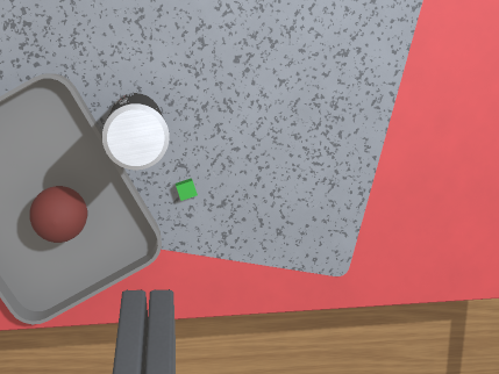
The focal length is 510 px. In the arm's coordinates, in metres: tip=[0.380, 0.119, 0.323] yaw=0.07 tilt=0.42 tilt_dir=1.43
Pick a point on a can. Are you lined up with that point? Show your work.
Can: pixel (135, 132)
Going straight down, the gripper lands at: (140, 144)
Gap right in the image ≈ -0.003 m
Gap up in the image ≈ 0.009 m
Image right, in the arm's axes = (cos(yaw), sin(yaw)) = (cos(0.07), sin(0.07)) = (0.998, 0.070)
Image up, in the arm's axes = (-sin(yaw), cos(yaw)) = (-0.070, 0.998)
Move = gap right * image right + gap up * image up = -0.003 * (0.998, 0.070) + 0.009 * (-0.070, 0.998) = (-0.004, 0.009) m
Goal = tip + move = (0.380, 0.119) + (-0.004, 0.009) = (0.376, 0.128) m
Length of the move = sqrt((-0.004)^2 + 0.009^2) = 0.010 m
Lined up (within 0.02 m)? 0.010 < 0.02, so yes
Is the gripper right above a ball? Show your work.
Ball: pixel (58, 214)
Going straight down, the gripper lands at: (140, 144)
Gap right in the image ≈ -0.080 m
Gap up in the image ≈ -0.078 m
Image right, in the arm's axes = (cos(yaw), sin(yaw)) = (cos(0.07), sin(0.07)) = (0.998, 0.070)
Image up, in the arm's axes = (-sin(yaw), cos(yaw)) = (-0.070, 0.998)
Move = gap right * image right + gap up * image up = -0.080 * (0.998, 0.070) + (-0.078) * (-0.070, 0.998) = (-0.074, -0.083) m
Goal = tip + move = (0.380, 0.119) + (-0.074, -0.083) = (0.306, 0.036) m
Length of the move = sqrt((-0.074)^2 + (-0.083)^2) = 0.111 m
Lined up (within 0.02 m)? 0.111 >= 0.02, so no
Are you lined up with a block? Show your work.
Block: pixel (186, 189)
Going straight down, the gripper lands at: (140, 144)
Gap right in the image ≈ 0.047 m
Gap up in the image ≈ -0.070 m
Image right, in the arm's axes = (cos(yaw), sin(yaw)) = (cos(0.07), sin(0.07)) = (0.998, 0.070)
Image up, in the arm's axes = (-sin(yaw), cos(yaw)) = (-0.070, 0.998)
Move = gap right * image right + gap up * image up = 0.047 * (0.998, 0.070) + (-0.070) * (-0.070, 0.998) = (0.052, -0.067) m
Goal = tip + move = (0.380, 0.119) + (0.052, -0.067) = (0.432, 0.052) m
Length of the move = sqrt(0.052^2 + (-0.067)^2) = 0.085 m
Lined up (within 0.02 m)? 0.085 >= 0.02, so no
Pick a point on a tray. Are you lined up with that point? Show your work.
Tray: pixel (4, 180)
Going straight down, the gripper lands at: (140, 144)
Gap right in the image ≈ -0.142 m
Gap up in the image ≈ -0.055 m
Image right, in the arm's axes = (cos(yaw), sin(yaw)) = (cos(0.07), sin(0.07)) = (0.998, 0.070)
Image up, in the arm's axes = (-sin(yaw), cos(yaw)) = (-0.070, 0.998)
Move = gap right * image right + gap up * image up = -0.142 * (0.998, 0.070) + (-0.055) * (-0.070, 0.998) = (-0.138, -0.065) m
Goal = tip + move = (0.380, 0.119) + (-0.138, -0.065) = (0.242, 0.054) m
Length of the move = sqrt((-0.138)^2 + (-0.065)^2) = 0.153 m
Lined up (within 0.02 m)? 0.153 >= 0.02, so no
